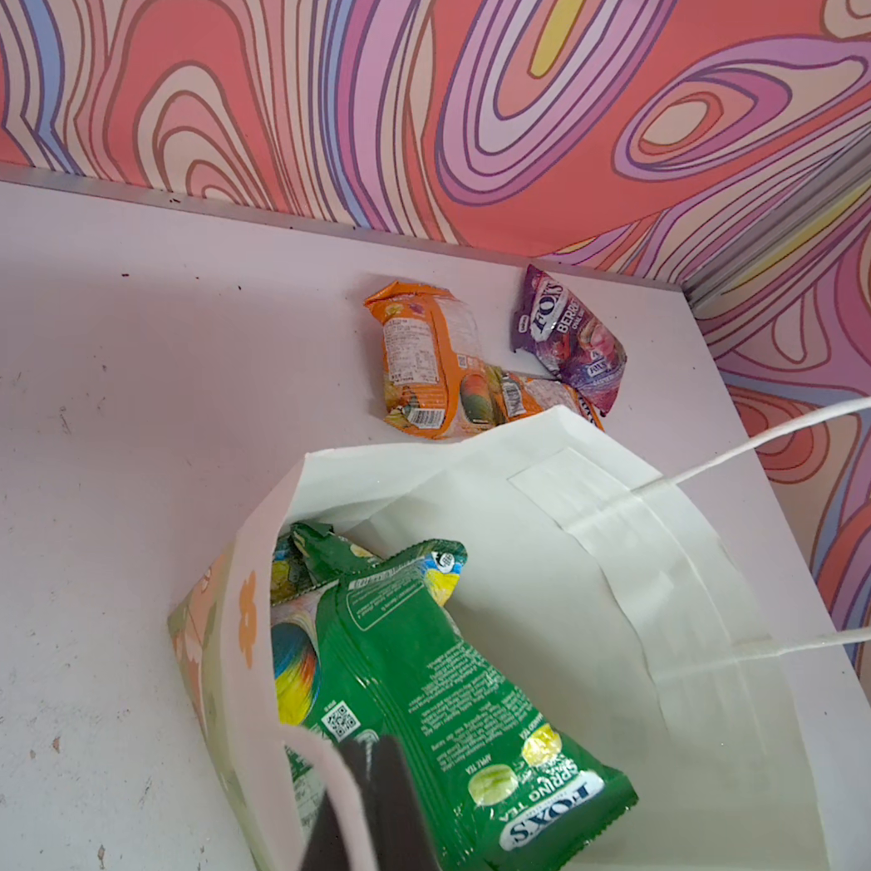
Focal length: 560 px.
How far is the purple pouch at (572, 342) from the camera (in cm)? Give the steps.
Real size ≈ 13.4 cm
Endpoints: (520, 303), (620, 378)
Size in pixels = √((620 - 520)² + (378 - 303)²) = 125 px
Distance = focal length × real size / size in pixels = 560 × 13.4 / 125 = 60.0 cm
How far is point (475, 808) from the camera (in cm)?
21.0
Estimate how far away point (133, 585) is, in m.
0.38
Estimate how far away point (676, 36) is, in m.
0.52
